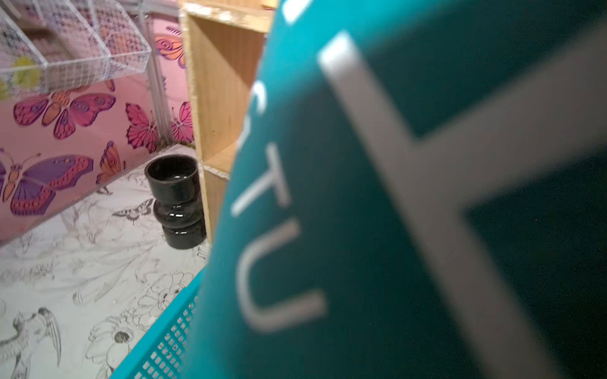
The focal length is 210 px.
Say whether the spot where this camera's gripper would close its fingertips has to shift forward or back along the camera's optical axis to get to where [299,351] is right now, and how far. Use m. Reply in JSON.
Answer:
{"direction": "back", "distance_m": 0.039}

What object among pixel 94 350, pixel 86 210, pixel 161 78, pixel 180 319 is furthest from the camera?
pixel 161 78

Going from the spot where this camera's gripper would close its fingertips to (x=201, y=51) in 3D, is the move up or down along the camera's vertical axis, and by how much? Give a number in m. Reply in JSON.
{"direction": "up", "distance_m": 0.225}

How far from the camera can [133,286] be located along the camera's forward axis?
40.8cm

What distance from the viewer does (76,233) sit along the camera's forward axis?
0.470 meters

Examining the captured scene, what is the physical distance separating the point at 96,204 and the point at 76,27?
36.5 centimetres

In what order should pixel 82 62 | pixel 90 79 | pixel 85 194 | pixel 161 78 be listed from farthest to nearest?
1. pixel 161 78
2. pixel 85 194
3. pixel 90 79
4. pixel 82 62

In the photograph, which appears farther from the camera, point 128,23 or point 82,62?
point 128,23

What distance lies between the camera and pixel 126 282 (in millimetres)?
413

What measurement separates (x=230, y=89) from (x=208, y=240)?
0.318 meters

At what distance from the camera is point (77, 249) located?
1.456 ft

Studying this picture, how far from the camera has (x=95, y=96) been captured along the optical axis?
572mm

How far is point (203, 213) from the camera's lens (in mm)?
460

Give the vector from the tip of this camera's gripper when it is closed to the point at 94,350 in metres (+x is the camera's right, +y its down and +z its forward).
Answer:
(-0.316, 0.189, 0.235)

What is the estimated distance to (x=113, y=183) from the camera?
59.6 cm

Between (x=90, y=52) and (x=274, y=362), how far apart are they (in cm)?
63.5

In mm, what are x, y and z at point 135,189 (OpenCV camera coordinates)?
(-455, 9, 596)

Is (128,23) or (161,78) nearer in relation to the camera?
(128,23)

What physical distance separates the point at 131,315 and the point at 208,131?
330 millimetres

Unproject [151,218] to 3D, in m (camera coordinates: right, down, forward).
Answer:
(-0.366, 0.076, 0.533)

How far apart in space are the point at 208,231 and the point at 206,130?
22.9 cm

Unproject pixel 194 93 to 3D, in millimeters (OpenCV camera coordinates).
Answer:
(-151, -126, 312)

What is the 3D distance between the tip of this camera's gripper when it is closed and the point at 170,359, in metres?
0.320

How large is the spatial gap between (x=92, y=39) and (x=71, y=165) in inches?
12.35

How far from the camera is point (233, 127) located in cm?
42.1

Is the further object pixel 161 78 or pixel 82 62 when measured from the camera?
pixel 161 78

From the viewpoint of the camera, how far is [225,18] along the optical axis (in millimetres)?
244
